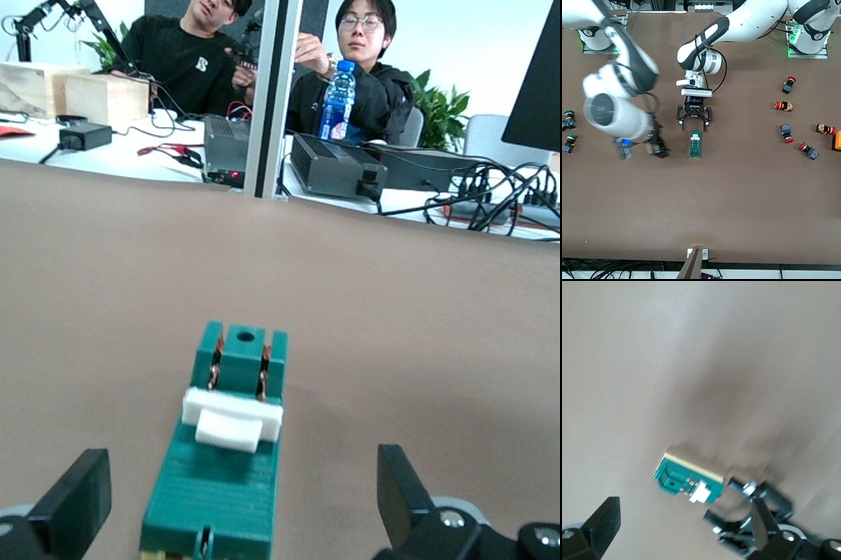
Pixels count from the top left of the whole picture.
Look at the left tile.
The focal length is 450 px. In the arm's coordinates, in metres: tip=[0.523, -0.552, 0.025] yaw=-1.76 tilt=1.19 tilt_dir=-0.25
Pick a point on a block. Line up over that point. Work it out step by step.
Block: at (225, 468)
Going straight down, the gripper lands at: (244, 462)
Offset right in the image: about -0.006 m
Offset up in the image: about -0.003 m
Image right, in the arm's axes = (cos(yaw), sin(yaw)) = (cos(-1.76), sin(-1.76)) = (-0.188, -0.982)
Image up, in the arm's axes = (-sin(yaw), cos(yaw)) = (0.982, -0.188)
Move = offset right * image right + offset up * image up = -0.006 * (-0.188, -0.982) + (-0.003) * (0.982, -0.188) = (-0.002, 0.006) m
Goal = tip + move = (0.523, -0.552) + (-0.002, 0.006) = (0.521, -0.546) m
Length of the move = sqrt((-0.002)^2 + 0.006^2) = 0.006 m
Lined up before the move (within 0.02 m)? 0.006 < 0.02, so yes
